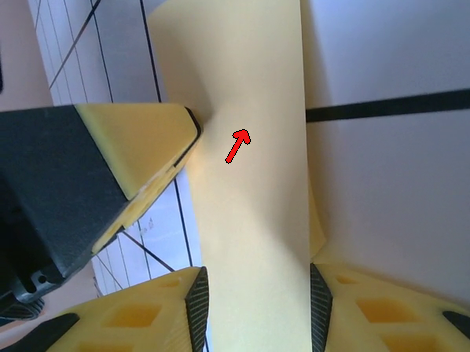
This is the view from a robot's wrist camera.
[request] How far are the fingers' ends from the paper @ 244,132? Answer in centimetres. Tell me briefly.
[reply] The distance from the fingertips to the paper @ 244,132 is 5.4 cm.
